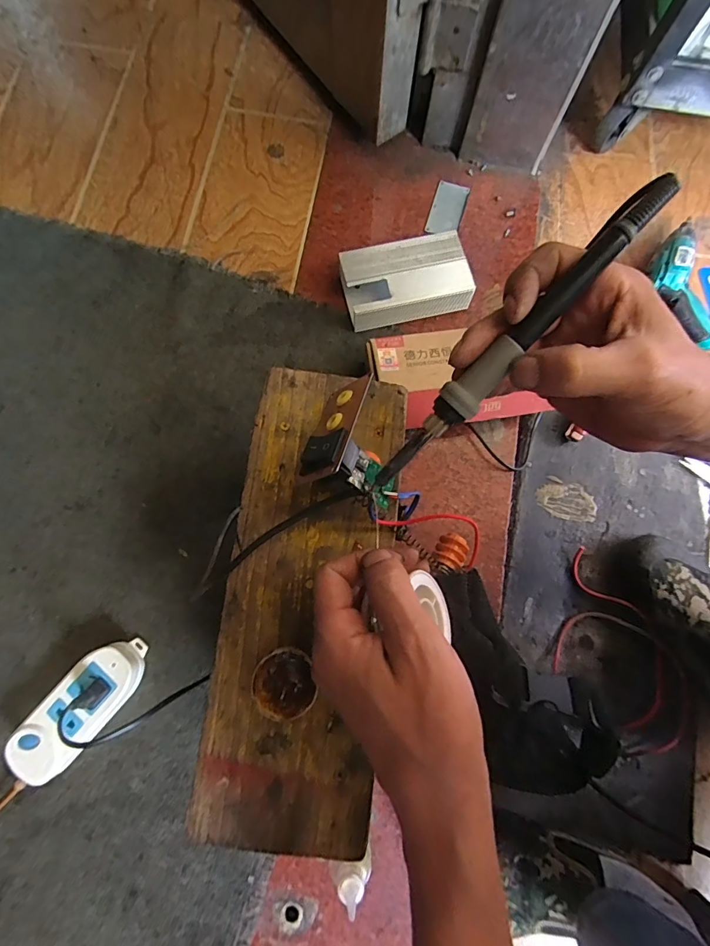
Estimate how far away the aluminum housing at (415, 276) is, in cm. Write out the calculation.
Edges: (343, 294), (470, 267)
Actual size ~ 15.9 cm
Size in pixels = sqrt((470 - 343)**2 + (294 - 267)**2) = 130 px
Focal length ~ 430 px
Distance = focal length * actual size / size in pixels = 430 * 15.9 / 130 = 52.6 cm
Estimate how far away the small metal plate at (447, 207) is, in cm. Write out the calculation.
Edges: (453, 183), (437, 233)
Actual size ~ 7.0 cm
Size in pixels = sqrt((453 - 437)**2 + (233 - 183)**2) = 52 px
Distance = focal length * actual size / size in pixels = 430 * 7.0 / 52 = 57.9 cm
